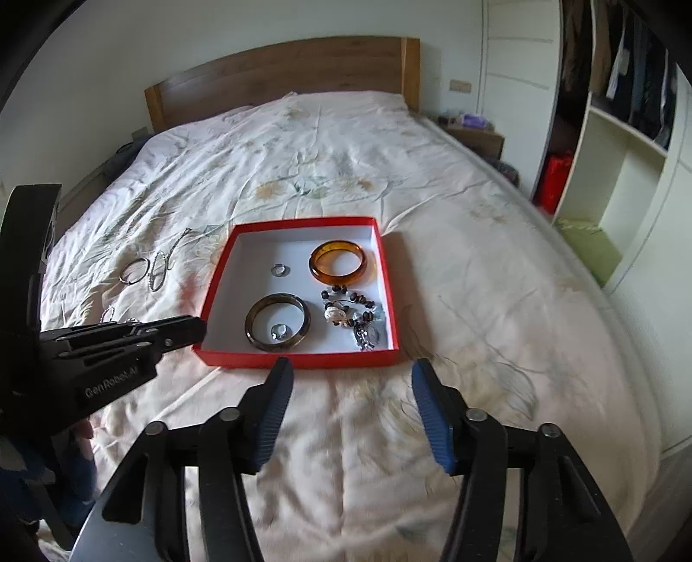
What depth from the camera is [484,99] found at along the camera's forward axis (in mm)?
1353

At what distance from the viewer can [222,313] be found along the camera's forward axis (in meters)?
0.298

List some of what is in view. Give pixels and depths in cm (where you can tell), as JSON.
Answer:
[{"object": "dark bangle", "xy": [278, 322]}, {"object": "amber bangle", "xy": [338, 263]}, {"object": "headboard", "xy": [281, 74], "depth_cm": 119.2}, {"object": "beaded bracelet", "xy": [353, 316]}, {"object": "small ring", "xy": [280, 270]}]

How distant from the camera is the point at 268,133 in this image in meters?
0.854

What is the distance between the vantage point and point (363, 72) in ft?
4.065

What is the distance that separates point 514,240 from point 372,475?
1.218 ft

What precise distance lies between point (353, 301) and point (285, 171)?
0.442 metres

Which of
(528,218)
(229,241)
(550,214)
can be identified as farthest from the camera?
(550,214)

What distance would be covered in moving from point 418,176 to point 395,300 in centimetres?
35.8

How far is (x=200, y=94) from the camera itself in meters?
1.172

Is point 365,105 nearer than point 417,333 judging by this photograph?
No

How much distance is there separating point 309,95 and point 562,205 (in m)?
1.453

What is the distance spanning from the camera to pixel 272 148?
2.383 feet

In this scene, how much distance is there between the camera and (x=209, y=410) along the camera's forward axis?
0.226 m

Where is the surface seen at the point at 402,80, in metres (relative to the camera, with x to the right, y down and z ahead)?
(0.316, -1.371, 1.277)

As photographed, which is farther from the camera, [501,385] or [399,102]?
[399,102]

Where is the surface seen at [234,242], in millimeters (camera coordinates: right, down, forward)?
(-168, -73, 347)

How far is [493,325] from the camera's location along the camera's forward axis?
0.268 m
